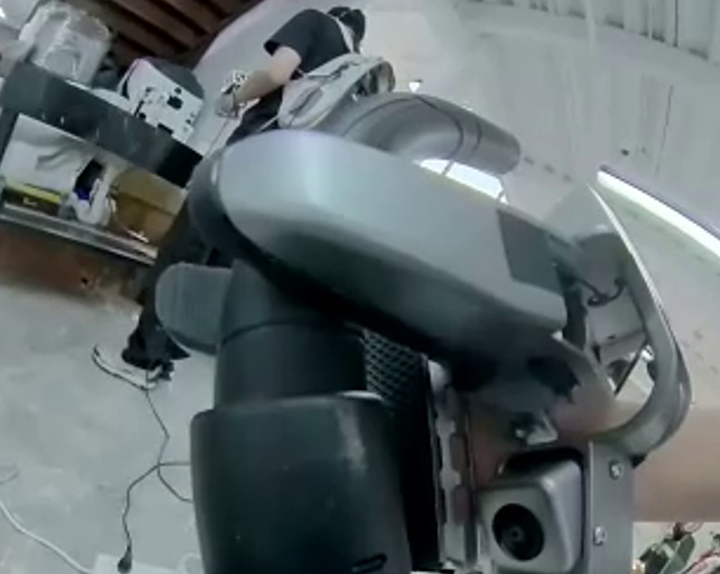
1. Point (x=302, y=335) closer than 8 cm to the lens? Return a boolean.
false
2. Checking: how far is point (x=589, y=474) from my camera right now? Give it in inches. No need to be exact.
approximately 4 in
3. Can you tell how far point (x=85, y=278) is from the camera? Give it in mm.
approximately 1613 mm
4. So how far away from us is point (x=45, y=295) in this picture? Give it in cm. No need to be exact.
approximately 132 cm
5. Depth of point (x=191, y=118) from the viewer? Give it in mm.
approximately 2515 mm
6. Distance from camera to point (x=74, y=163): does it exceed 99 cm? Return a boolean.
true
